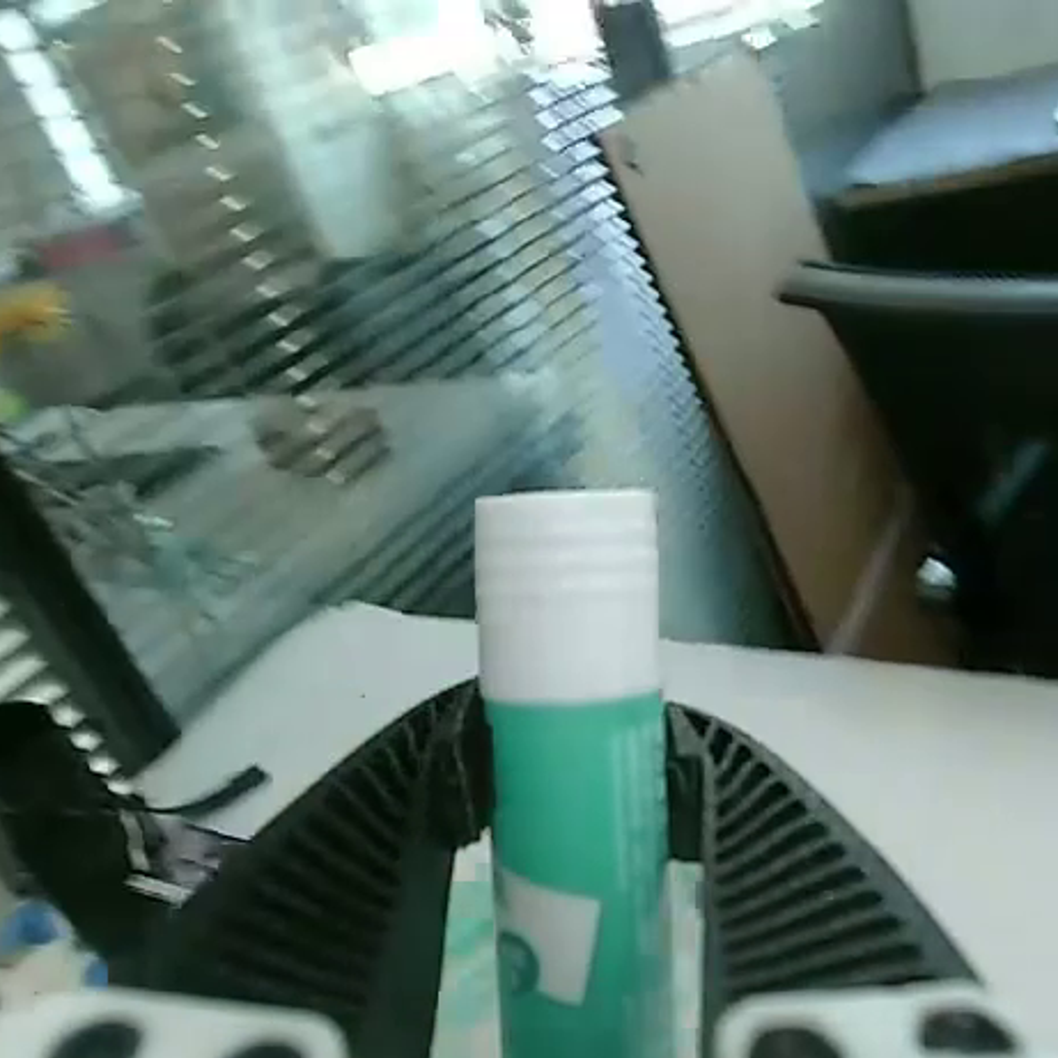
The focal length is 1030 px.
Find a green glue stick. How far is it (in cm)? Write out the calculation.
Position in the image: (568, 561)
Endpoints: (495, 800), (663, 794)
Apparent size = √((663 - 495)² + (800 - 794)²) = 168 px
Physical size ≈ 2.0 cm
Distance = focal length · physical size / apparent size = 1030 · 2.0 / 168 = 12.3 cm
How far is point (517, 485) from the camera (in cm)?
104.0
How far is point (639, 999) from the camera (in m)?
0.12
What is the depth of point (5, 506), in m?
0.66
